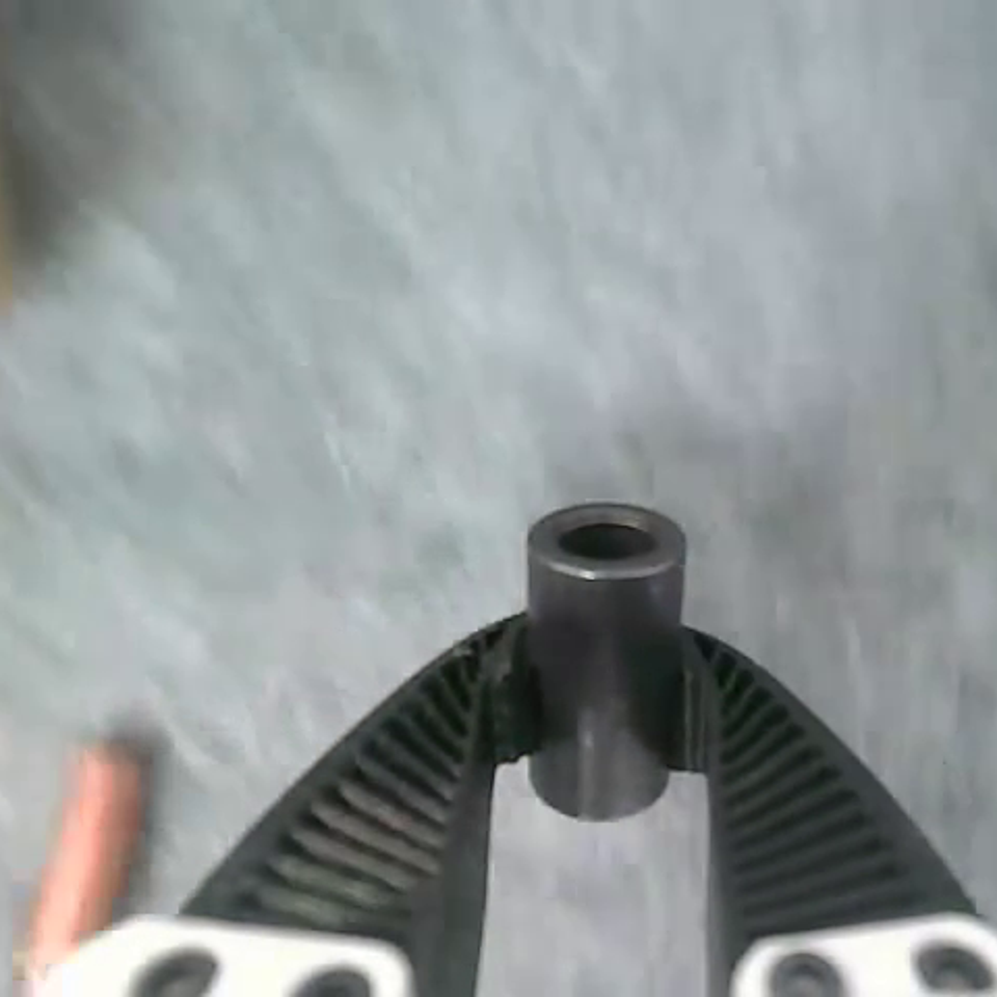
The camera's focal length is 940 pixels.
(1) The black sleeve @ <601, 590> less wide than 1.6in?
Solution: Yep.
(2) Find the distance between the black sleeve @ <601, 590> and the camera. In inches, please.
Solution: 4.2in.
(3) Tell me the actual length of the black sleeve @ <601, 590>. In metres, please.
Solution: 0.041m.
